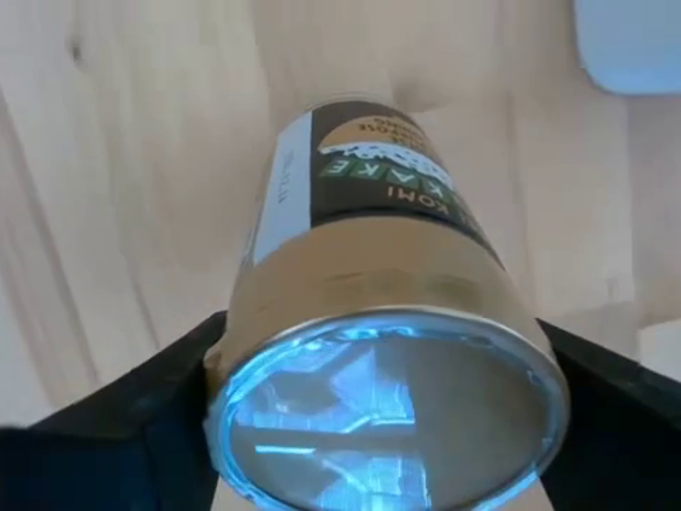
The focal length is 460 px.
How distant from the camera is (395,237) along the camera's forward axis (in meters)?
0.07

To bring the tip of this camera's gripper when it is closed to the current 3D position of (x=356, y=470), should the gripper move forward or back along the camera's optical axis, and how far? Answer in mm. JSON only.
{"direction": "back", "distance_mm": 30}

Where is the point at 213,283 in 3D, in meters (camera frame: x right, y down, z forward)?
(-0.051, 0.011, 0.184)

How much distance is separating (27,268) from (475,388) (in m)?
0.17

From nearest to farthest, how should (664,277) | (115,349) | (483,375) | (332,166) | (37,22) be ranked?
(483,375) → (332,166) → (37,22) → (115,349) → (664,277)

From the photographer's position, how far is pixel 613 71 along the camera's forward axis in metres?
0.17

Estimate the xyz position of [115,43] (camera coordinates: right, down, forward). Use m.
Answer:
(-0.081, -0.076, 0.161)

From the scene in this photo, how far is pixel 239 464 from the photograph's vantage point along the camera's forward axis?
7.5cm

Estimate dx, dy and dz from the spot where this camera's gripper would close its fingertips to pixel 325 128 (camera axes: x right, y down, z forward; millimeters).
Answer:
(-10, -51, 8)

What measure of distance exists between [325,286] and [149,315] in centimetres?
13.9

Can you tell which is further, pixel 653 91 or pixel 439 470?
pixel 653 91

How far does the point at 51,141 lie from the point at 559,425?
182 millimetres

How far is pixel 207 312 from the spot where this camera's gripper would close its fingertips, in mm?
98

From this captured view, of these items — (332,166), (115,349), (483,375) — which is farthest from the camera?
(115,349)

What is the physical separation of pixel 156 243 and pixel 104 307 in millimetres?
34

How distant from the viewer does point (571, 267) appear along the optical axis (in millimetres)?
203

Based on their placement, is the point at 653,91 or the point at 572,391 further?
the point at 653,91

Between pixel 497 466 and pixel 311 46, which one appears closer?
pixel 497 466

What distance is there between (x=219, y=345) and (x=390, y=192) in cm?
4.1

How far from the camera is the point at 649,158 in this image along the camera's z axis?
7.76 inches

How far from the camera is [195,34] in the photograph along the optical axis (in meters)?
0.16

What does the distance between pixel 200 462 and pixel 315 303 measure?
0.112 feet

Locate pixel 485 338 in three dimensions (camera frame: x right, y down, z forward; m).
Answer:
(0.021, 0.012, 0.068)

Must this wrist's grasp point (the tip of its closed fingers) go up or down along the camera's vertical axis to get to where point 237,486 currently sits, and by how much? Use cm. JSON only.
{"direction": "down", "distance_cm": 2.0}

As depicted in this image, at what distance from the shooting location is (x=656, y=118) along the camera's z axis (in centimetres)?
19.4

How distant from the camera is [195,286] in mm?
183

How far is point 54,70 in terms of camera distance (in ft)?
0.53
